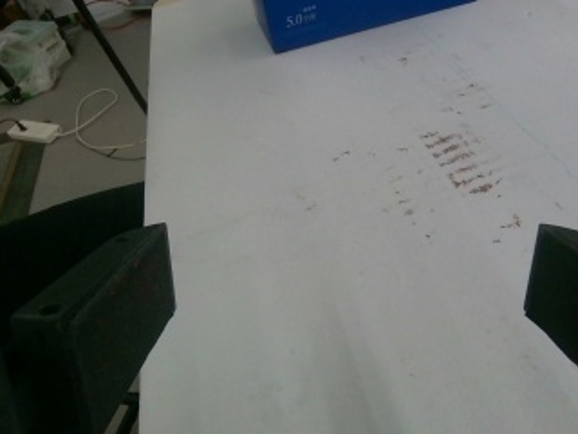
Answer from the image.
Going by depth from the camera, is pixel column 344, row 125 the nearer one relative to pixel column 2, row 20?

Yes.

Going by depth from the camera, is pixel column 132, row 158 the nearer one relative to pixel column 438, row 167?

No.

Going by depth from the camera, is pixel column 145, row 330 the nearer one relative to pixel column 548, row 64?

Yes.

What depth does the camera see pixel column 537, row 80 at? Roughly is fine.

About 13 inches.

